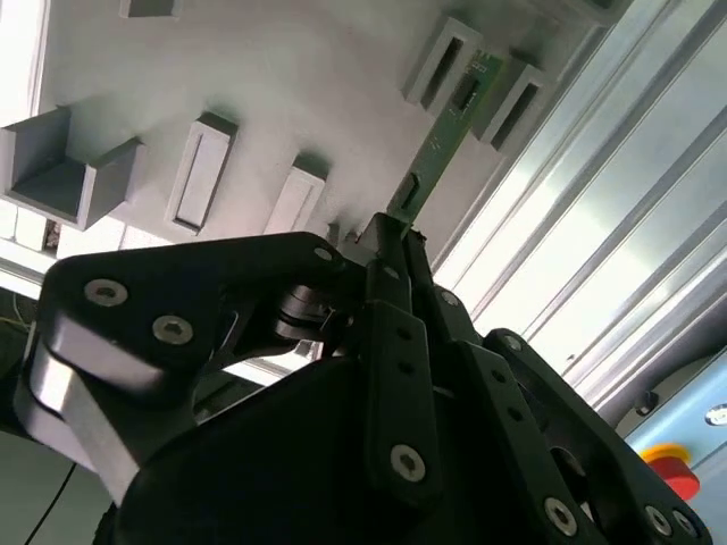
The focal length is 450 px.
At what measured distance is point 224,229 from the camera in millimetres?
239

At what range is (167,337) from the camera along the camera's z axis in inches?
2.75

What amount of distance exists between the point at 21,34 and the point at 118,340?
21.2 cm

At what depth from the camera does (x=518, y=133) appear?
0.19 meters

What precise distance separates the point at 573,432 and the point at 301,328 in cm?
6.6

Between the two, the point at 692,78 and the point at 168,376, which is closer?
the point at 168,376

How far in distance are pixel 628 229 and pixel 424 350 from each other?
21.0 cm

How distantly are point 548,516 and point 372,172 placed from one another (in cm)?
18.1

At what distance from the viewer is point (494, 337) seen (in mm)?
117

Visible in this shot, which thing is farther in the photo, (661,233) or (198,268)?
(661,233)

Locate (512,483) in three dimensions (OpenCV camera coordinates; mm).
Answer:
(23, 32, 68)

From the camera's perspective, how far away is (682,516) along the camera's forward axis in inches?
3.26

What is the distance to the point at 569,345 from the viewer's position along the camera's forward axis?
29.0 centimetres

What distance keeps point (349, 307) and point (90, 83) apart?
0.578 feet

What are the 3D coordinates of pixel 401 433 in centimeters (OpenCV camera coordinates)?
(0.6, 2.5, 6.8)

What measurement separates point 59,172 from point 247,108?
0.309ft

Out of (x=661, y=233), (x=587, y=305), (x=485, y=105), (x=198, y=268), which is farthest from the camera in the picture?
(x=587, y=305)

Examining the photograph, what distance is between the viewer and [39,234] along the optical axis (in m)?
0.25

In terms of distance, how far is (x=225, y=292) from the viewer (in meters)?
0.09

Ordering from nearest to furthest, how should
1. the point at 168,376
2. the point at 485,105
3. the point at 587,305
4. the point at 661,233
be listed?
1. the point at 168,376
2. the point at 485,105
3. the point at 661,233
4. the point at 587,305

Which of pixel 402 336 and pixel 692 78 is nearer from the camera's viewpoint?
pixel 402 336

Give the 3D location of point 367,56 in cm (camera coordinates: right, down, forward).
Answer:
(0.2, -9.3, 19.5)

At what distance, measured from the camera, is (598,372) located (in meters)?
0.30
